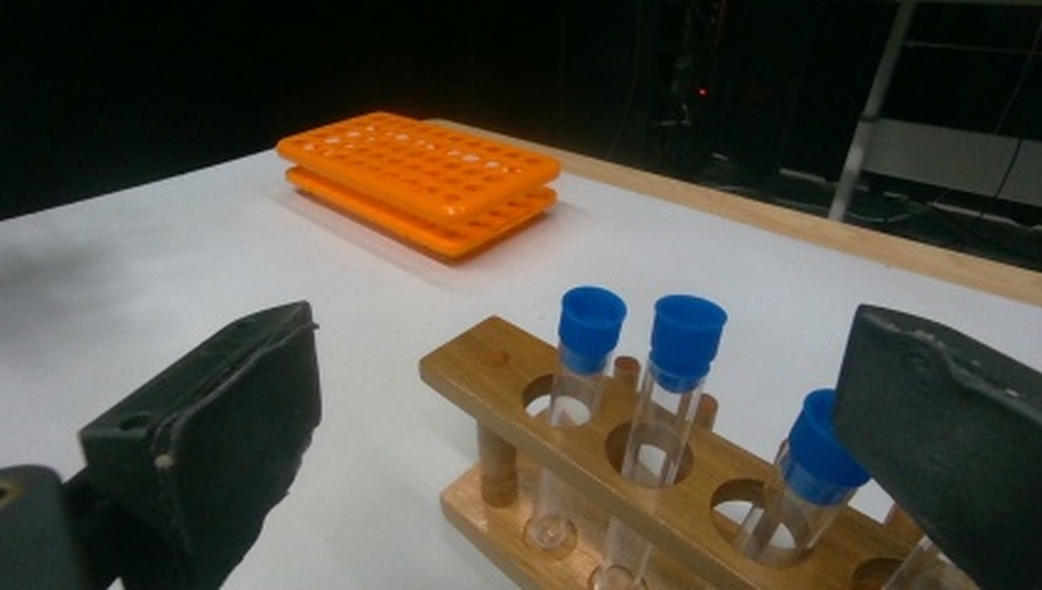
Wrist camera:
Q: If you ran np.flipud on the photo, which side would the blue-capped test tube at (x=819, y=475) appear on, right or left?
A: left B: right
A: B
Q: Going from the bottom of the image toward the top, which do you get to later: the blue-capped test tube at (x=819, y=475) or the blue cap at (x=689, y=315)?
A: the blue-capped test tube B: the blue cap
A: B
